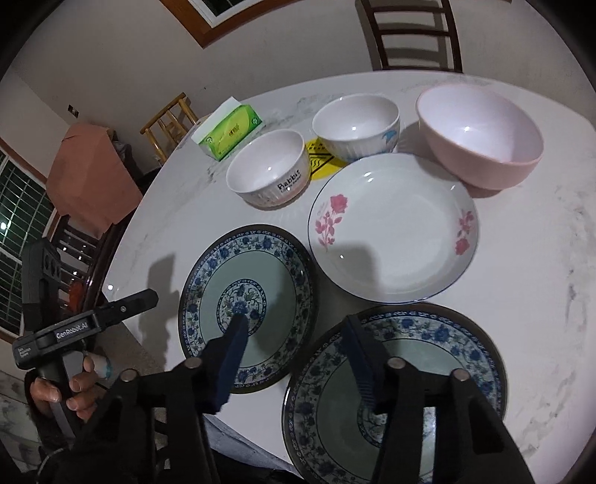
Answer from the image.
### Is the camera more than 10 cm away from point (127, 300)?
Yep

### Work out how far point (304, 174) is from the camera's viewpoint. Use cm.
26.0 cm

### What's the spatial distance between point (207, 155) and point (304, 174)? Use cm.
36.1 cm

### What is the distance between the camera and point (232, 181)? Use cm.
28.7 cm

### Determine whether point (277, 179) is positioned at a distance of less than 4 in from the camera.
Nope

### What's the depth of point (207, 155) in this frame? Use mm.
496 mm

